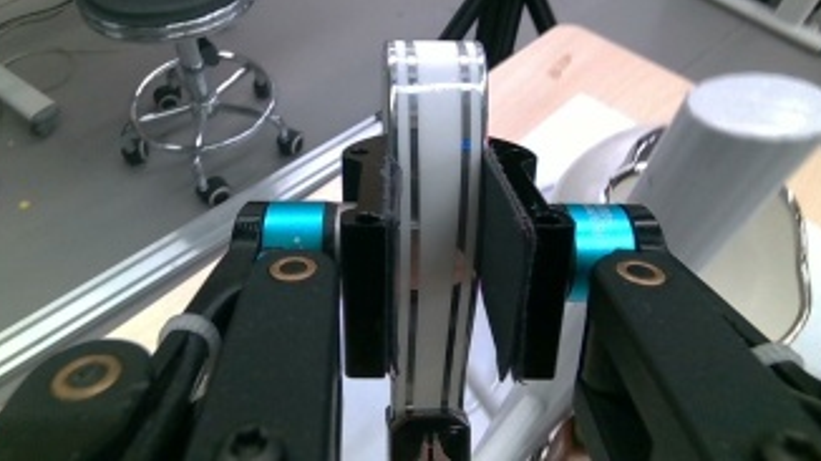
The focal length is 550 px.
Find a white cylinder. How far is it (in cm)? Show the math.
Position in the image: (756, 119)
Edges: (679, 107), (772, 193)
Size in pixels = √((772 - 679)² + (193 - 107)²) = 127 px
Actual size ≈ 2.0 cm
Depth = focal length · actual size / size in pixels = 550 · 2.0 / 127 = 8.7 cm
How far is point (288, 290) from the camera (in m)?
0.066
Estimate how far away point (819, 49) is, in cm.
165.7
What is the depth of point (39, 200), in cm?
115.7
